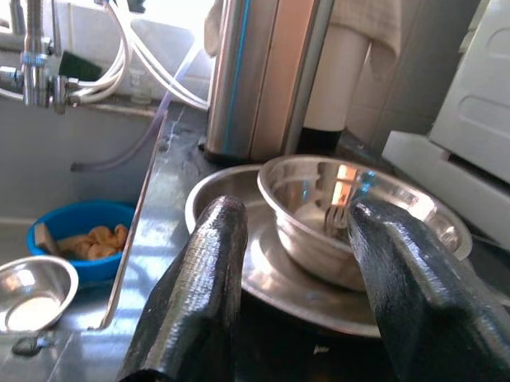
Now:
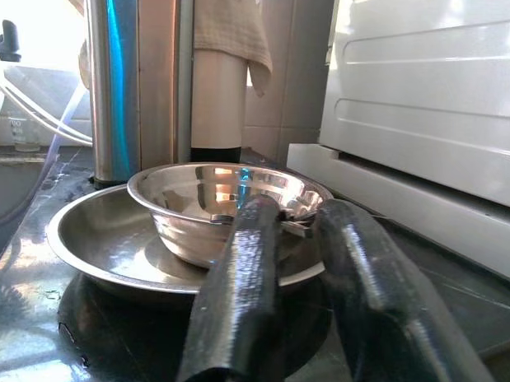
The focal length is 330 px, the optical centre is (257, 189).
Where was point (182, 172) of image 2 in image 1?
[304, 165]
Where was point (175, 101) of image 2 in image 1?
[298, 82]
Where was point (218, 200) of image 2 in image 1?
[334, 200]
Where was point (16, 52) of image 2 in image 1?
[142, 4]
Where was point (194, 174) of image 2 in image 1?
[315, 168]
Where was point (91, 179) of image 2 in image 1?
[201, 147]
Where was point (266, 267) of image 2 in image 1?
on the gripper
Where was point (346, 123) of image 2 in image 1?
[470, 124]
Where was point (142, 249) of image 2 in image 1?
[256, 238]
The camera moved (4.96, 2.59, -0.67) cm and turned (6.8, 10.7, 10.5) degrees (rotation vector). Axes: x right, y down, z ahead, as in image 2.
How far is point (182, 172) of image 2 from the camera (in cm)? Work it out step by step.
Same point in image 1: (304, 165)
Lens distortion: small
Corrected for the turn = (304, 165) rotated by (-6.8, -10.7, -10.5) degrees = (241, 202)
Parallax in x = 241 − 182 = 59 px
Pixels from centre = 241 − 257 = -16 px
Depth = (focal length × move right − pixels from centre × move ahead) / parallax = (330 × 4.96 − (-16) × (-0.67)) / 59 = (1636.8 − 10.72) / 59 = 1626.08 / 59 = 27.6 cm
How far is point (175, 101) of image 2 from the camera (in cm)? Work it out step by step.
Same point in image 1: (298, 82)
Lens distortion: small
Corrected for the turn = (298, 82) rotated by (-6.8, -10.7, -10.5) degrees = (220, 124)
Parallax in x = 220 − 175 = 45 px
Pixels from centre = 220 − 257 = -37 px
Depth = (focal length × move right − pixels from centre × move ahead) / parallax = (330 × 4.96 − (-37) × (-0.67)) / 45 = (1636.8 − 24.79) / 45 = 1612.01 / 45 = 35.8 cm
